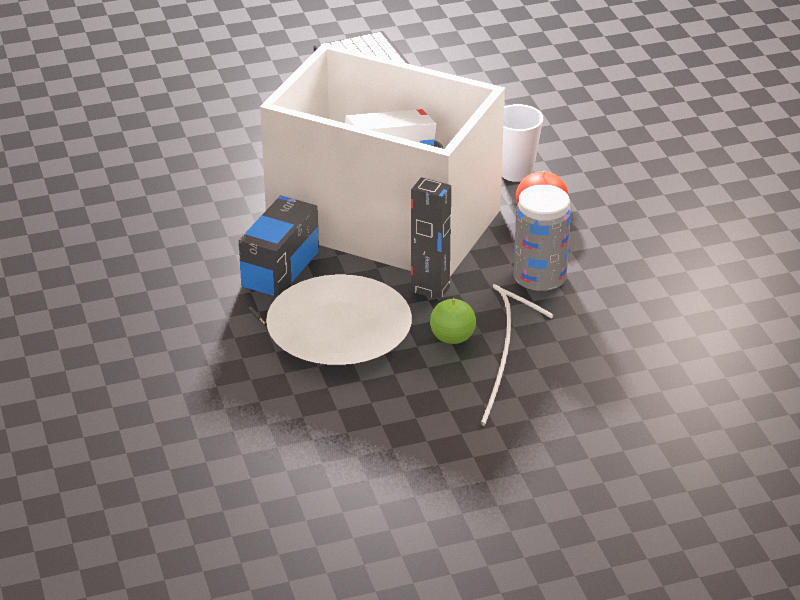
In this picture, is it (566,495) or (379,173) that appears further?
(379,173)

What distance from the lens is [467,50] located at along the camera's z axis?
3373mm

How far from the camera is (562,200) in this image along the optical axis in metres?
2.765

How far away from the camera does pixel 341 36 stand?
134.29 inches

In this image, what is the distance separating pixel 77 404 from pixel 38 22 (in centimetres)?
105.5

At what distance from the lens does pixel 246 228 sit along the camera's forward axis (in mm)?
2955

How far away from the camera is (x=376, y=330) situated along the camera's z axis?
9.032 feet

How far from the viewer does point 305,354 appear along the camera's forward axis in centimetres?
269.3

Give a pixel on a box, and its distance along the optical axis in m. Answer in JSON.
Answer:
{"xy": [430, 237], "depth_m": 2.754}

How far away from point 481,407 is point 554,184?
453 millimetres

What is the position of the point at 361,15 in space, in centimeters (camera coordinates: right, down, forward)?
(-6.9, -50.8, 346.9)

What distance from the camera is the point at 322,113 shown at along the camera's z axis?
299.6cm

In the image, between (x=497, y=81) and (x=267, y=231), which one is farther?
(x=497, y=81)

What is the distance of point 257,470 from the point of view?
253.0 cm

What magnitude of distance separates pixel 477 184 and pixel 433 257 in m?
0.155

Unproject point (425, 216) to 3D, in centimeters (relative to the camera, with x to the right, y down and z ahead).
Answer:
(3.6, -11.8, 273.6)

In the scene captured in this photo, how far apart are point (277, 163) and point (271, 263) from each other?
0.169 metres

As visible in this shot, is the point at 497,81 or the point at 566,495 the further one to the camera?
the point at 497,81
